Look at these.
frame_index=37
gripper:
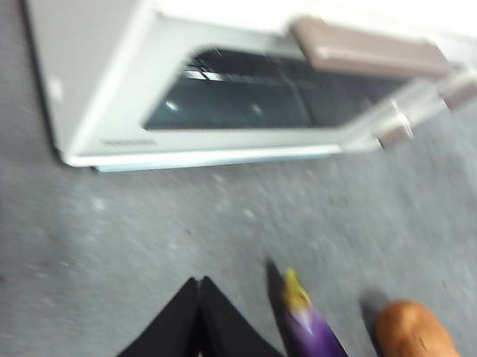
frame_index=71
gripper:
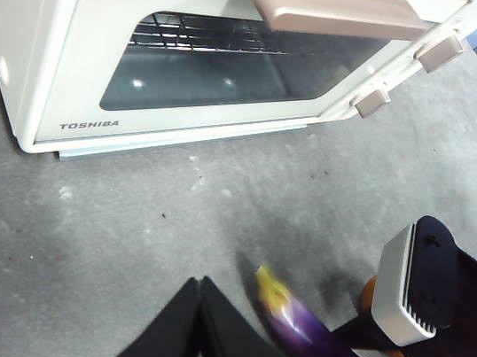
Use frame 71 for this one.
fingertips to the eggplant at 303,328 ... 8.7 in
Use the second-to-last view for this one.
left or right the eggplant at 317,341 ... Right
